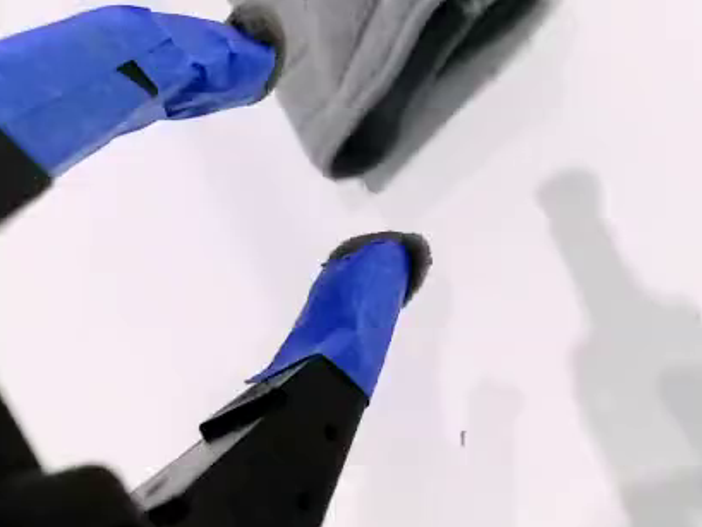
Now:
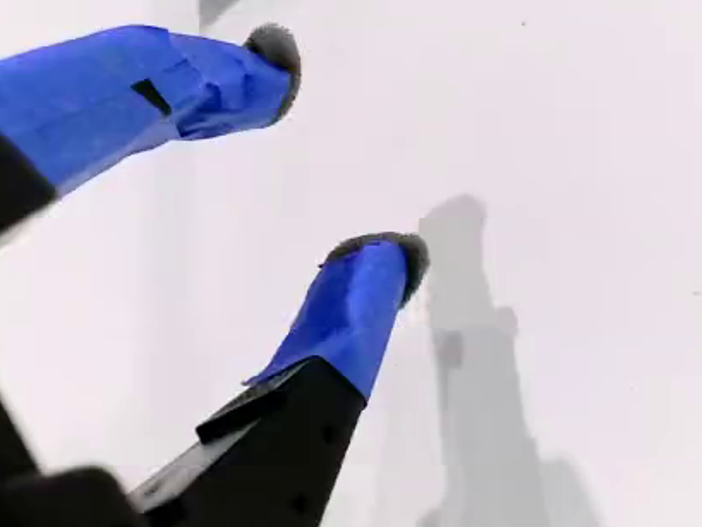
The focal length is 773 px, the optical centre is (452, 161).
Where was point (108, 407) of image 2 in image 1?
[279, 334]
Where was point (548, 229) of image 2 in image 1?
[671, 93]
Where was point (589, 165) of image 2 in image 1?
[691, 40]
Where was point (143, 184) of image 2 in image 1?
[223, 150]
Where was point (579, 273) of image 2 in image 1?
out of view
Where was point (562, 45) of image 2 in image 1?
out of view
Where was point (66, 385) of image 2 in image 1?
[217, 332]
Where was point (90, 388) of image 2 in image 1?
[248, 326]
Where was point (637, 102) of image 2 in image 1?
out of view
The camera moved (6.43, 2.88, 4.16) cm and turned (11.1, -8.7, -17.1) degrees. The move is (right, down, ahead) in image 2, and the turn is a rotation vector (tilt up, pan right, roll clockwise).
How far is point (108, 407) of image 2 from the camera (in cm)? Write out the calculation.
Match in image 1: (279, 334)
Lens distortion: small
With the camera's turn undone = (279, 334) rotated by (-11.1, 8.7, 17.1) degrees = (325, 447)
Disparity in x = 325 − 108 = 217 px
Pixels from centre = 325 − 452 = -127 px
Depth = (focal length × move right − pixels from centre × move ahead) / disparity = (773 × 6.43 − (-127) × 4.16) / 217 = (4970.39 − (-528.32)) / 217 = 5498.71 / 217 = 25.3 cm
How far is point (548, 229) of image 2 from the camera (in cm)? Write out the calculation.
Match in image 1: (671, 93)
Lens distortion: small
With the camera's turn undone = (671, 93) rotated by (-11.1, 8.7, 17.1) degrees = (794, 332)
Disparity in x = 794 − 548 = 246 px
Pixels from centre = 794 − 452 = 342 px
Depth = (focal length × move right − pixels from centre × move ahead) / disparity = (773 × 6.43 − 342 × 4.16) / 246 = (4970.39 − 1422.72) / 246 = 3547.67 / 246 = 14.4 cm
